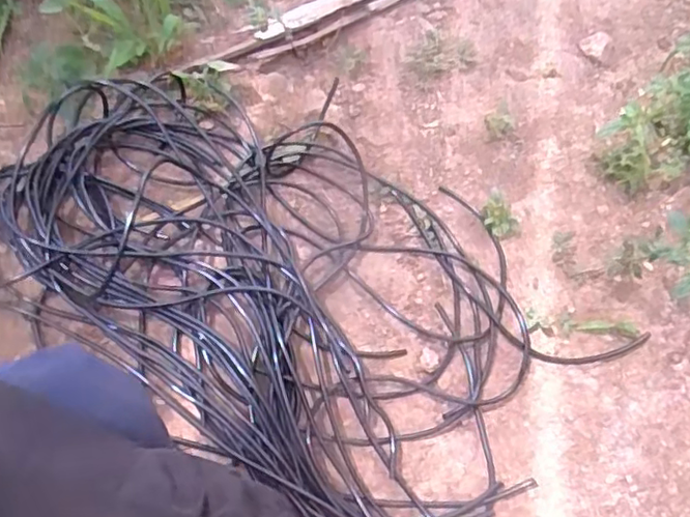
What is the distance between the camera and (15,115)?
81.3cm

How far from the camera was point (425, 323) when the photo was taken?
0.77m

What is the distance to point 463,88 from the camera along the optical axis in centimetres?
95.4

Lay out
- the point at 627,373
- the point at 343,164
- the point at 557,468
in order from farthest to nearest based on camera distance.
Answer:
the point at 343,164 → the point at 627,373 → the point at 557,468

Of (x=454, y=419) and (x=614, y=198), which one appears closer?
(x=454, y=419)

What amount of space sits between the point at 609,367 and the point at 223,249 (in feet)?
1.56

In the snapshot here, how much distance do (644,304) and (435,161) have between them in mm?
324

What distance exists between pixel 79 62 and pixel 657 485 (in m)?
0.87

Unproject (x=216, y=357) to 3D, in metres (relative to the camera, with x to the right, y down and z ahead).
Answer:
(-0.142, 0.109, 0.684)

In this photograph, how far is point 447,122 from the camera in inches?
36.54

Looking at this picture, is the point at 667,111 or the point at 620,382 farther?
the point at 667,111

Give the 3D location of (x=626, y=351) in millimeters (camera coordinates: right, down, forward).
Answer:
(335, 113, 775)

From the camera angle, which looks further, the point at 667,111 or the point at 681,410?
the point at 667,111

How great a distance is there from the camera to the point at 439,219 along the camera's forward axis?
84.2 centimetres

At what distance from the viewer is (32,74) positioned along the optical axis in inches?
29.23

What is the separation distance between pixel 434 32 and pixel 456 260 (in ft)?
1.28

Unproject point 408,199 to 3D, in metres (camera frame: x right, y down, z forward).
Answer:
(0.082, -0.076, 0.846)

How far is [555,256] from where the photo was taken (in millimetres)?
821

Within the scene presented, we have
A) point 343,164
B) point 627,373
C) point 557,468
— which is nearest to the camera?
point 557,468

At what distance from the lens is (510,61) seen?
98.5cm

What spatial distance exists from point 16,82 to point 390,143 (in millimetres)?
498

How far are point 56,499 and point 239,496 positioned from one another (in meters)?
0.08

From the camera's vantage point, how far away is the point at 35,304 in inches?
27.10
